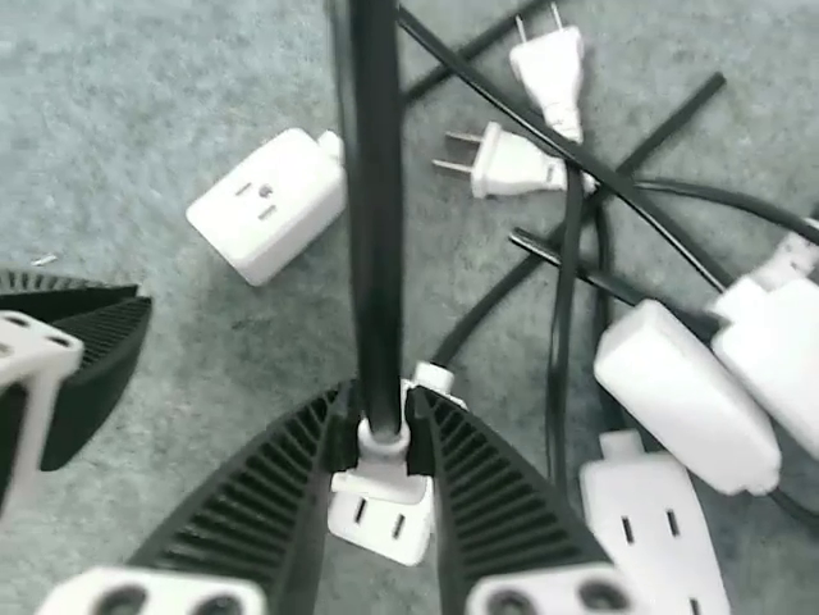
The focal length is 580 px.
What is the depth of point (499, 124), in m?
0.191
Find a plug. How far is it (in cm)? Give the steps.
Position in the image: (277, 201)
Endpoints: (244, 161), (313, 239)
Apparent size = √((313 - 244)² + (239 - 161)²) = 104 px
True size ≈ 3.3 cm
Distance from the camera = focal length · true size / apparent size = 580 · 3.3 / 104 = 18.4 cm
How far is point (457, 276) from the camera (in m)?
0.196
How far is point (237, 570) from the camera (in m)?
0.078
